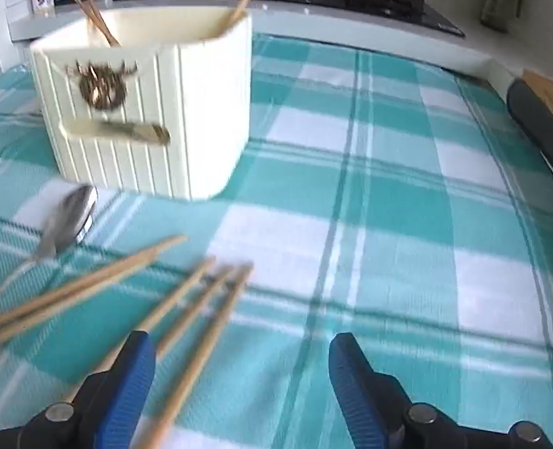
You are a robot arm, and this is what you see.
[request] Depth to point (349, 360), please. Use centimetres.
[reply] 10.0
[request] Point (349, 360) to point (490, 72), how far? Use centimetres.
[reply] 67.3
[request] Hey, which is nearer the camera, point (112, 443) or point (498, 136)?
[reply] point (112, 443)
[request] Is it the case that point (490, 72) is closer to the camera than point (501, 344)?
[reply] No
[request] What's the depth of point (458, 319) in this frame? Use centimetres.
[reply] 22.8
